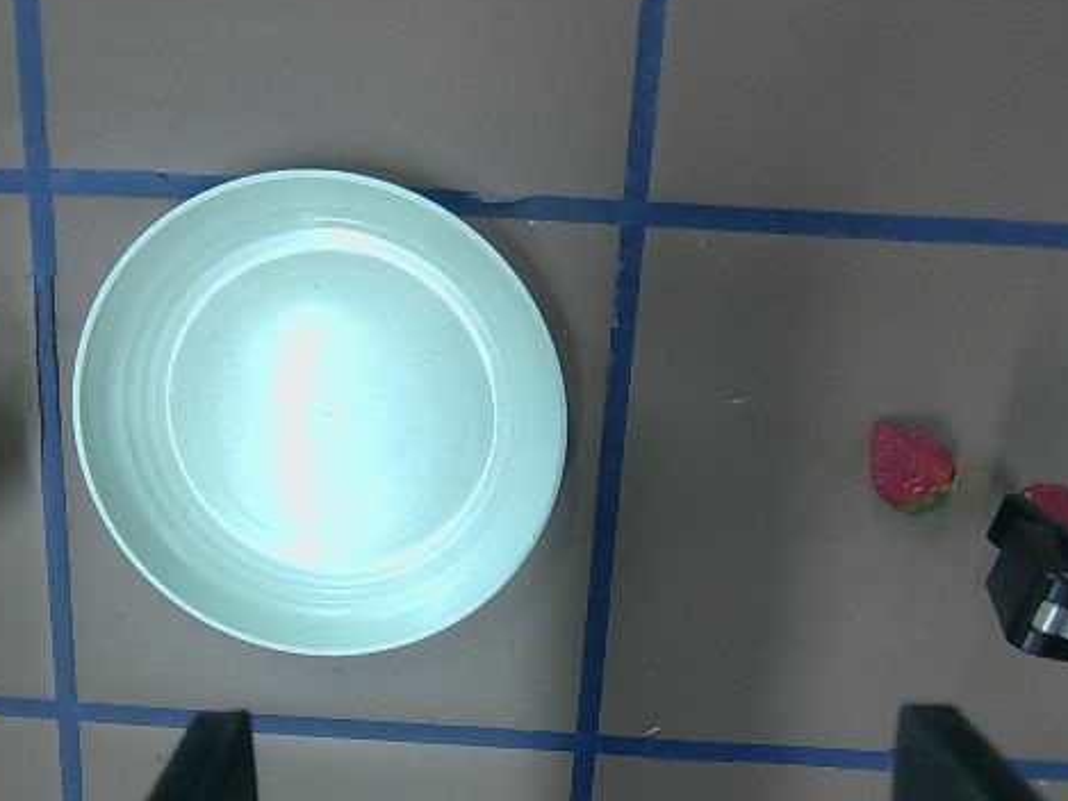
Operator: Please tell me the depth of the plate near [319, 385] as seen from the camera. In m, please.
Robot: It's about 0.434 m away.
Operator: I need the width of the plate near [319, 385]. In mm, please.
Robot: Something like 193 mm.
